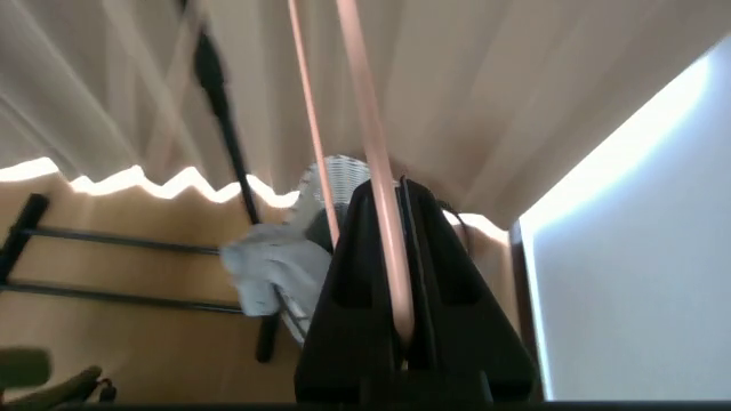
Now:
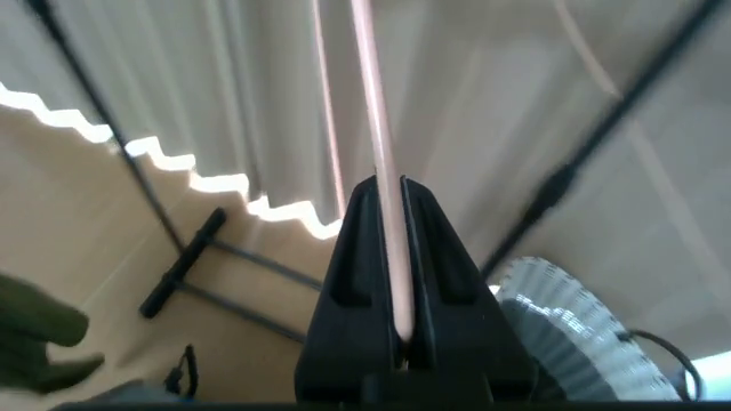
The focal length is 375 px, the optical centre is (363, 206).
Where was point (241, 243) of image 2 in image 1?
[74, 225]
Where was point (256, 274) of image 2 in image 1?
[98, 253]
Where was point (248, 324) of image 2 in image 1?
[100, 305]
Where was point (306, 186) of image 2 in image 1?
[126, 146]
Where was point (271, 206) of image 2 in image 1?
[100, 177]
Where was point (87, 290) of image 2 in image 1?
out of view
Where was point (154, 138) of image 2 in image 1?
out of view
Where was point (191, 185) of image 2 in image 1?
out of view
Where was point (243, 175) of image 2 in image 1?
[49, 150]
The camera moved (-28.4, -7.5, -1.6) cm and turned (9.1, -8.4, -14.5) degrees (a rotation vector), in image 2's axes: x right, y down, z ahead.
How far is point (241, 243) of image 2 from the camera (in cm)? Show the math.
Same point in image 1: (74, 225)
Lens distortion: small
With the camera's turn undone = (74, 225) rotated by (-9.1, 8.4, 14.5) degrees = (148, 220)
Disparity in x = 148 - 241 = -93 px
Pixels from centre = 148 - 363 = -215 px
Depth = (focal length × move right - pixels from centre × move ahead) / disparity = (375 × (-28.4) - (-215) × (-1.6)) / (-93) = (-10650 - 344) / (-93) = -10994 / (-93) = 118.2 cm
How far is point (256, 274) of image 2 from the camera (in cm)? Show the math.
Same point in image 1: (98, 253)
Lens distortion: small
With the camera's turn undone = (98, 253) rotated by (-9.1, 8.4, 14.5) degrees = (159, 250)
Disparity in x = 159 - 256 = -97 px
Pixels from centre = 159 - 363 = -204 px
Depth = (focal length × move right - pixels from centre × move ahead) / disparity = (375 × (-28.4) - (-204) × (-1.6)) / (-97) = (-10650 - 326.4) / (-97) = -10976.4 / (-97) = 113.2 cm
